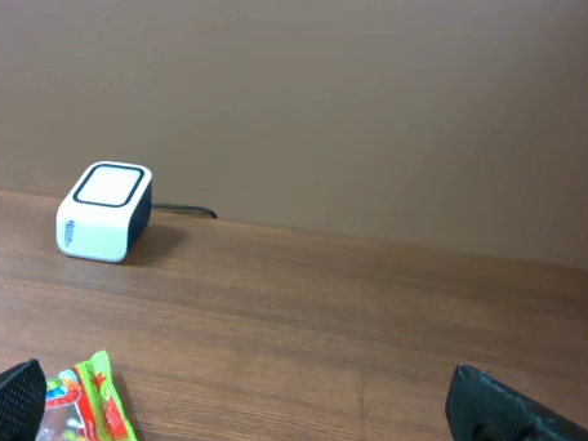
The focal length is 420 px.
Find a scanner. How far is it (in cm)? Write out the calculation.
Pixel: (105, 213)
Endpoints: (61, 204), (150, 217)
Size in the image = √((150 − 61)² + (217 − 204)²) = 90 px
Real size ≈ 10.8 cm
Distance = focal length × real size ÷ size in the image = 420 × 10.8 ÷ 90 = 50.4 cm
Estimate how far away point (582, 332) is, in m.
0.452
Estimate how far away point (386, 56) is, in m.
0.510
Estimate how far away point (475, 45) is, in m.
0.490
